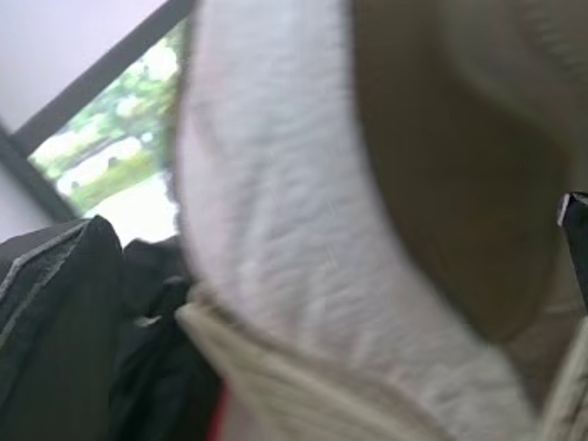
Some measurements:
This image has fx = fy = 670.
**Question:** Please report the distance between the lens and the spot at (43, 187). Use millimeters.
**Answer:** 624 mm.

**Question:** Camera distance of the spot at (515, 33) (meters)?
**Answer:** 0.122 m.

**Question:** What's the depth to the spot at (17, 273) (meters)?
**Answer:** 0.072 m.

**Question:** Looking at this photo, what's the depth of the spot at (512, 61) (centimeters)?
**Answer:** 12.1 cm.

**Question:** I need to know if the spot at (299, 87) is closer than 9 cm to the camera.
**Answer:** No.

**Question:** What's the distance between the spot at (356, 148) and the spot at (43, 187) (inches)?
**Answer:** 21.7 in.

